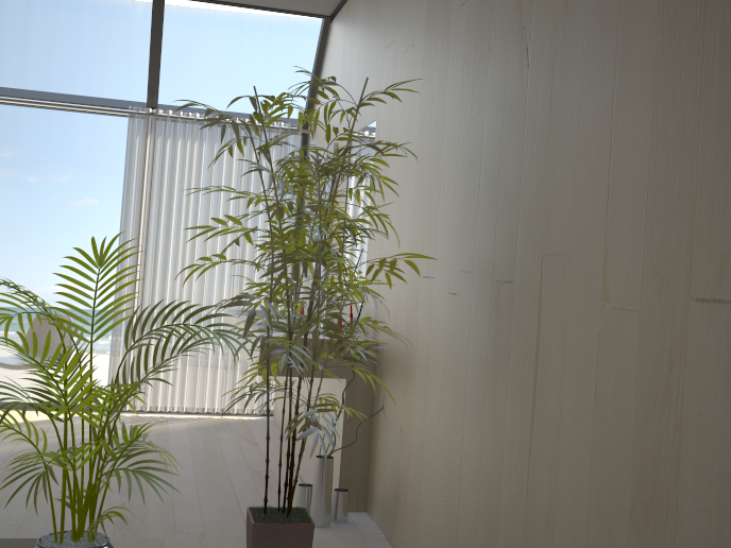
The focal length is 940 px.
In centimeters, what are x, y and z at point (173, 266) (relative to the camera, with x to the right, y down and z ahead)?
(-132, -6, 656)

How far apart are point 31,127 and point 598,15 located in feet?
50.2

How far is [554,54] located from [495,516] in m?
1.32

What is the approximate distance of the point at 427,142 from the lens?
3.70 m

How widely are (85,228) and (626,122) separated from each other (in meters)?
15.3

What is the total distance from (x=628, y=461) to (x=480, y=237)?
1155 millimetres

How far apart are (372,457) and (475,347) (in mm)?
1431

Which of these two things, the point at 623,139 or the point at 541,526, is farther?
the point at 541,526

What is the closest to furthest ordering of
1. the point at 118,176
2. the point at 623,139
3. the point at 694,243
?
the point at 694,243 < the point at 623,139 < the point at 118,176

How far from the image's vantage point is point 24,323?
637 inches

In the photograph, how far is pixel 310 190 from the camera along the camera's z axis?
10.1 feet

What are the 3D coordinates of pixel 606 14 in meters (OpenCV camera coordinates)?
(0.58, -0.62, 2.22)

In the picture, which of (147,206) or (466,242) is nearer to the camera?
(466,242)

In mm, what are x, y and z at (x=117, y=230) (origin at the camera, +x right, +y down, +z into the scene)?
(-4309, -754, 16525)

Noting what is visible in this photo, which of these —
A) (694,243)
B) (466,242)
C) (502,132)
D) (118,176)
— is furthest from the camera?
(118,176)

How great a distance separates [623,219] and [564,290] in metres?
0.33

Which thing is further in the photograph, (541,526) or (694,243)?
(541,526)

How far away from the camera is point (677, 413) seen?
1.82m

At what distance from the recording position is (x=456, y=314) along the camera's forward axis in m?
3.20

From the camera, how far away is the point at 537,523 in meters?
2.44

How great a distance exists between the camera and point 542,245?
252 cm

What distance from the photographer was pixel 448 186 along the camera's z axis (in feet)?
11.1

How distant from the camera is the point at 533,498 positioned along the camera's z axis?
2.47m
